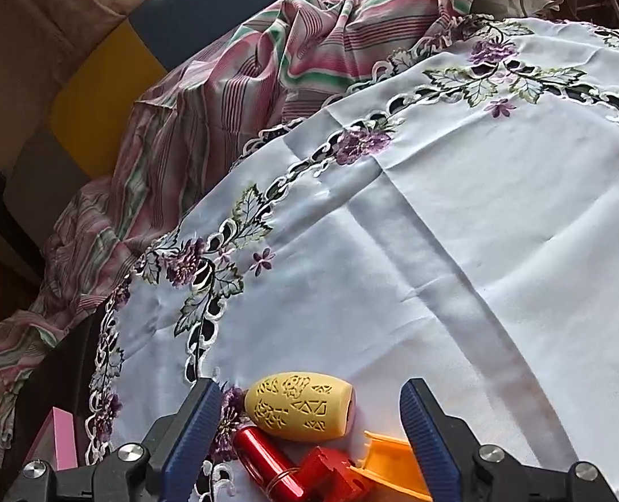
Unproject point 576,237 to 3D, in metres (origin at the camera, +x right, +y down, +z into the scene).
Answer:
(0.166, -0.014, 0.171)

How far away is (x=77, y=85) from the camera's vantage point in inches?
29.34

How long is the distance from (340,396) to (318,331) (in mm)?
66

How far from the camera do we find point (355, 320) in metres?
0.229

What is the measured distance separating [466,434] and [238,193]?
36.9 cm

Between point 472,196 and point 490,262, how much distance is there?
59 mm

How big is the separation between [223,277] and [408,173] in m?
0.195

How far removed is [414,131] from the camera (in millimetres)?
310

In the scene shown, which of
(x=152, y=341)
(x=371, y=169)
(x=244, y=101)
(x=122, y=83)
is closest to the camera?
(x=371, y=169)

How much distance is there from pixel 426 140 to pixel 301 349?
21.1cm

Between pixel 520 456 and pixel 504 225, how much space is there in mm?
145

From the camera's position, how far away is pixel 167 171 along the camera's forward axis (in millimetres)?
592

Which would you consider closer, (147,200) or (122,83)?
(147,200)

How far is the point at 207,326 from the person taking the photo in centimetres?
30.5

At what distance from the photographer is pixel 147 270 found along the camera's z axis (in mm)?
415

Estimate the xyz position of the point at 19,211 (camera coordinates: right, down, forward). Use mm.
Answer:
(-989, -170, 888)

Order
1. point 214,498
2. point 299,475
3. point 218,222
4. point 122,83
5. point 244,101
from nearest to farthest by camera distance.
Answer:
1. point 299,475
2. point 214,498
3. point 218,222
4. point 244,101
5. point 122,83

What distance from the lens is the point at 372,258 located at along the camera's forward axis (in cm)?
25.2

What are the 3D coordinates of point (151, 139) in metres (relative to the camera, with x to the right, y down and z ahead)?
(-0.320, -0.235, 0.640)

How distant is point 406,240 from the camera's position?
9.64 inches

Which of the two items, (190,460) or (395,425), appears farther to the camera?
(395,425)

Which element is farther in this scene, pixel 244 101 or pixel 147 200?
pixel 147 200

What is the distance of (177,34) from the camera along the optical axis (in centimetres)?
71.5
